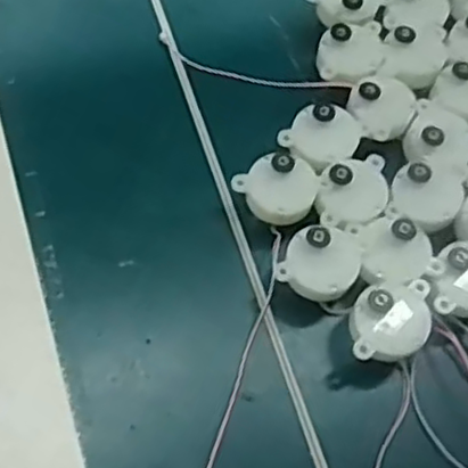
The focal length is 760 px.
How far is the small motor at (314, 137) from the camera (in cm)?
36.8
